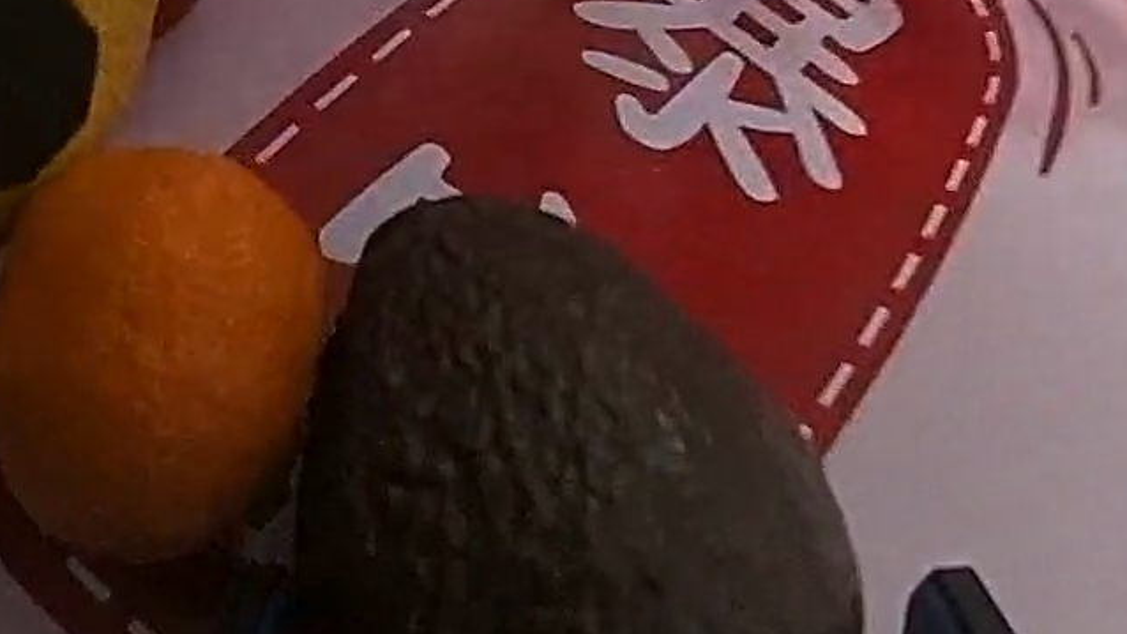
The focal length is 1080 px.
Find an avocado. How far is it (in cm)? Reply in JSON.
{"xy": [569, 569], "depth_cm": 8.6}
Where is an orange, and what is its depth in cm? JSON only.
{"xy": [147, 354], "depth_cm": 9.4}
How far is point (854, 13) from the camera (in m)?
0.20
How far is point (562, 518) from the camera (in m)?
0.09
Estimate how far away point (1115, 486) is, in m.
0.17
